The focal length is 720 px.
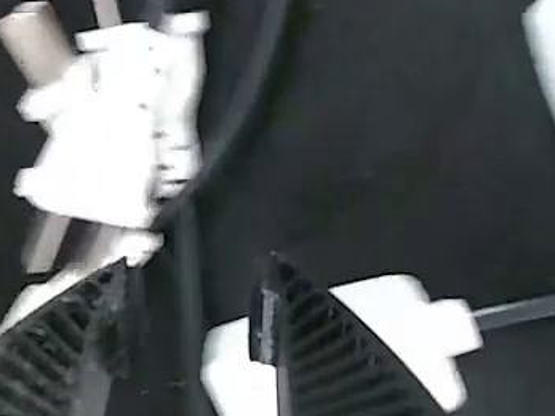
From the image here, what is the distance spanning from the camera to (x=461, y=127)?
0.16 meters

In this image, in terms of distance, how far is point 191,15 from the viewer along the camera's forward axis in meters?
0.15

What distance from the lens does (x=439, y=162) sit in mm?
162

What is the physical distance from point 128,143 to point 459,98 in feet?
0.23

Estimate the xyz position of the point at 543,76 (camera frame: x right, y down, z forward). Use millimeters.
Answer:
(54, -27, 156)

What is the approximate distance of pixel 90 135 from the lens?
145mm

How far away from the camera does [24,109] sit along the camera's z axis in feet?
0.52

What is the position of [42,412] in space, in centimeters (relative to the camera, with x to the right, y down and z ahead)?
(-3.0, 2.6, 9.2)

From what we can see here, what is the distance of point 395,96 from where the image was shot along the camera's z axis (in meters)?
0.16

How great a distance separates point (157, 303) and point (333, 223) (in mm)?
46

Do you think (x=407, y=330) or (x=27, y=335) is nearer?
(x=27, y=335)

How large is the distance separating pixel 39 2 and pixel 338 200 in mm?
78

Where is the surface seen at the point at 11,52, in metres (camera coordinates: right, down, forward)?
(-0.058, -0.034, 0.154)

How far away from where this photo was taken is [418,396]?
3.95 inches

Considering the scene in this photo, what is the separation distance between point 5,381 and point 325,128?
0.09m

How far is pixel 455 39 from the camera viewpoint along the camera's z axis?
154 millimetres

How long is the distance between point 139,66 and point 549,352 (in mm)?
112

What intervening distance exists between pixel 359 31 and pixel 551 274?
6.9 cm

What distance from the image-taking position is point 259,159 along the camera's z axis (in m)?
0.16

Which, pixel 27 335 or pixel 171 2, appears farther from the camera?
pixel 171 2
